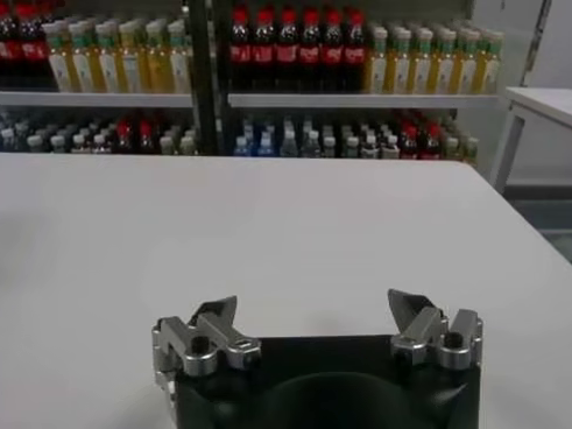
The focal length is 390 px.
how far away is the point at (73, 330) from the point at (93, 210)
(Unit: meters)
0.191
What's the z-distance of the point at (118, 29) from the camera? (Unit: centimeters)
120.9
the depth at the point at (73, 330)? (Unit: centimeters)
29.6
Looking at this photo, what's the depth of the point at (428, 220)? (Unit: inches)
17.1
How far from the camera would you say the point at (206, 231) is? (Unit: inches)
16.4
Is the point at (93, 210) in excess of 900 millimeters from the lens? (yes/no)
no
